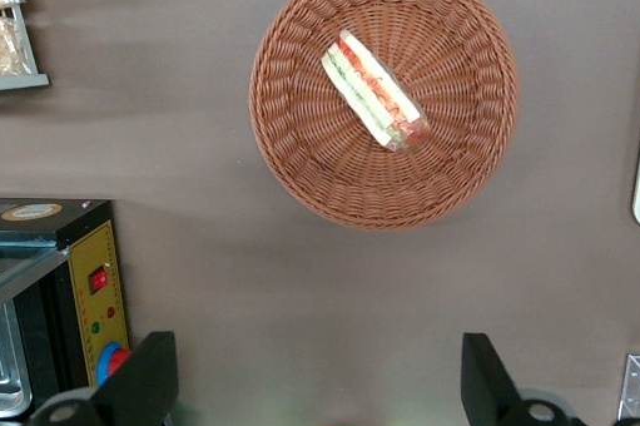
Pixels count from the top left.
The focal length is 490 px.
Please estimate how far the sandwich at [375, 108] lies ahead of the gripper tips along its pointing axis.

It's 33.5 centimeters.

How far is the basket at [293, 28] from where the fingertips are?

I'd put it at 43.1 centimeters.

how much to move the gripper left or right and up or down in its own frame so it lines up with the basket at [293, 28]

It's 5.7 centimeters left and 15.9 centimeters up in the gripper's frame.

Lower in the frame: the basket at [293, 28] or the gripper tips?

In the frame, the gripper tips appear lower than the basket at [293, 28].

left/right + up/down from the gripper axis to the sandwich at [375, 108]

Shift 3.0 centimeters right and 7.3 centimeters up.

